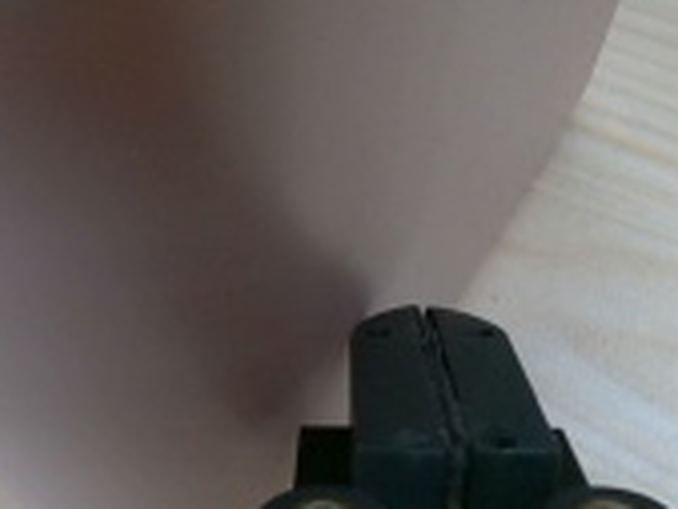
Query: Find the depth of the point at x=495, y=394.
A) 0.088 metres
B) 0.043 metres
C) 0.182 metres
D) 0.021 metres
Result: A) 0.088 metres
Query: What is the distance between the camera and the point at x=659, y=150?
A) 0.055 metres
B) 0.194 metres
C) 0.083 metres
D) 0.127 metres
Result: B) 0.194 metres
Query: For this image, determine the depth of the point at x=423, y=466.
A) 0.078 metres
B) 0.313 metres
C) 0.039 metres
D) 0.157 metres
Result: A) 0.078 metres
Query: I want to know how far the point at x=651, y=86 is from the camera.
A) 0.205 metres
B) 0.146 metres
C) 0.289 metres
Result: A) 0.205 metres
Query: is the point at x=515, y=422 behind the point at x=571, y=90 depth-wise
A) Yes
B) No
Result: B) No
Query: Quick one: depth of the point at x=527, y=406?
A) 0.085 metres
B) 0.041 metres
C) 0.060 metres
Result: A) 0.085 metres
Query: Please compute the straight-line distance between the point at x=495, y=394 and the point at x=423, y=466. (in m)
Result: 0.014 metres
